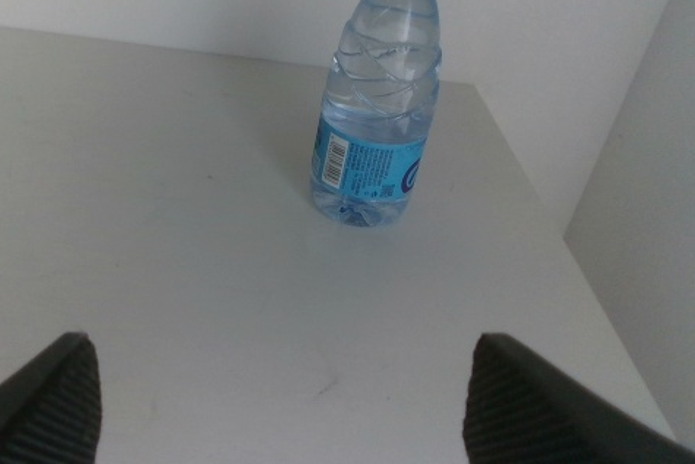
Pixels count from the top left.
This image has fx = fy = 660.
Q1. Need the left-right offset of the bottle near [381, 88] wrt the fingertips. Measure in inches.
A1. Right: 2.5 in.

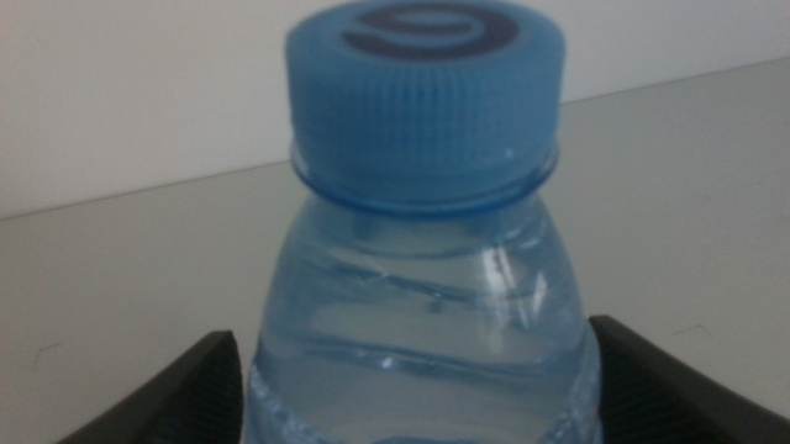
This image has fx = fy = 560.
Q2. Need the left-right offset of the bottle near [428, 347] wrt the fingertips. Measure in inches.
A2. Right: 0.5 in.

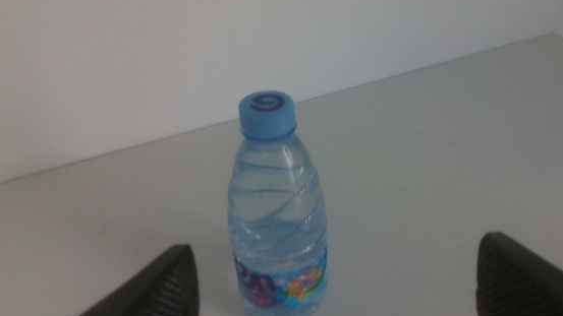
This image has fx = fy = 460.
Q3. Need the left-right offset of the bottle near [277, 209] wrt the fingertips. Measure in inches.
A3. Left: 1.3 in.

